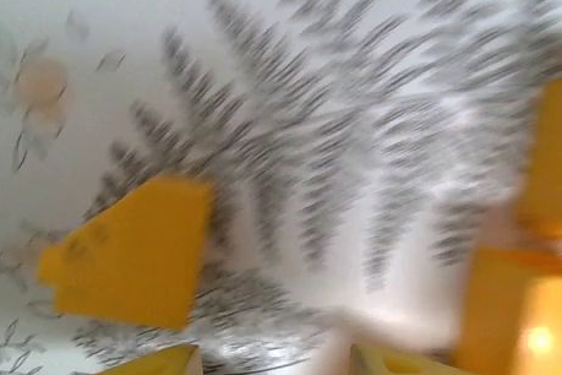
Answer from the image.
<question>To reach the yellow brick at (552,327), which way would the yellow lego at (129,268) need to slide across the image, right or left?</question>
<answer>right</answer>
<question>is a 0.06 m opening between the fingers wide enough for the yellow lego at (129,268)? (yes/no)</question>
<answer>yes</answer>
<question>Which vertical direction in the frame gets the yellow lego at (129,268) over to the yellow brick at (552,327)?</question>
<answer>down</answer>
